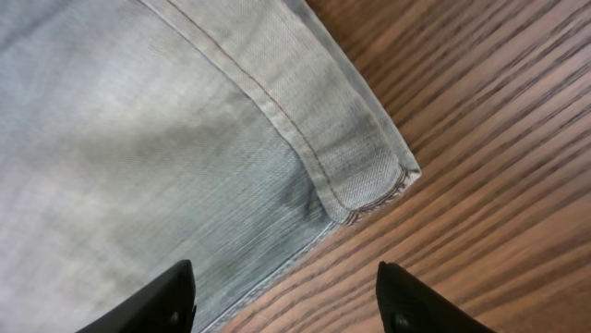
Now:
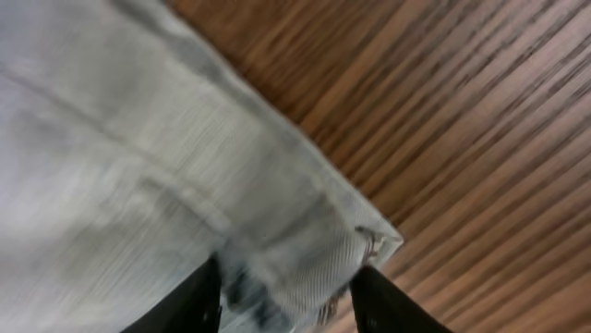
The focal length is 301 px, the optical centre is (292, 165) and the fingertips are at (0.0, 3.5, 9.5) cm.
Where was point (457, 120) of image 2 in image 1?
[468, 72]
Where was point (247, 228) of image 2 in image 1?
[308, 136]
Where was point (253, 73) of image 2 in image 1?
[327, 19]
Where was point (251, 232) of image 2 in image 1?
[310, 140]
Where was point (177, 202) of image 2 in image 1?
[259, 111]
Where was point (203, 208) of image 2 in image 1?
[278, 118]
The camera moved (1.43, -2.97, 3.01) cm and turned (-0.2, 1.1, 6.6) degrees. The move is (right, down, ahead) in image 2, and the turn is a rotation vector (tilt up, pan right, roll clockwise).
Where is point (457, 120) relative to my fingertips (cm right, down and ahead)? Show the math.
Match in image 1: (468, 72)
Lens distortion: small
Without the rotation = (468, 72) rotated by (0.2, -1.1, -6.6) degrees = (449, 53)
Parallax in y = 53 − 120 = -67 px
Pixels from centre = 53 − 165 = -112 px
Depth = (focal length × move down − pixels from centre × move ahead) / parallax = (301 × (-2.97) − (-112) × 3.01) / (-67) = (-893.97 − (-337.12)) / (-67) = -556.85 / (-67) = 8.3 cm
Right of the camera = (x − centre x) × depth / focal length = (457 − 292) × 8.3 / 301 = 4.5 cm
Down from the camera = (y − centre y) × depth / focal length = (120 − 165) × 8.3 / 301 = -1.2 cm
From the fingertips = (right, down, depth) − fingertips = (4.5, -1.2, 8.3) − (0.0, 3.5, 9.5) = (4.5, -4.7, -1.2) cm
Between the fingers? no
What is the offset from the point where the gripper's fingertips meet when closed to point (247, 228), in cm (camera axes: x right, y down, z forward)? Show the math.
Match in image 1: (308, 136)
Lens distortion: small
Without the rotation = (308, 136) rotated by (0.2, -1.1, -6.6) degrees = (299, 134)
Parallax in y = 134 − 228 = -94 px
Pixels from centre = 134 − 165 = -31 px
Depth = (focal length × move down − pixels from centre × move ahead) / parallax = (301 × (-2.97) − (-31) × 3.01) / (-94) = (-893.97 − (-93.31)) / (-94) = -800.66 / (-94) = 8.5 cm
Right of the camera = (x − centre x) × depth / focal length = (247 − 292) × 8.5 / 301 = -1.3 cm
Down from the camera = (y − centre y) × depth / focal length = (228 − 165) × 8.5 / 301 = 1.8 cm
From the fingertips = (right, down, depth) − fingertips = (-1.3, 1.8, 8.5) − (0.0, 3.5, 9.5) = (-1.3, -1.7, -1.0) cm
Between the fingers? no
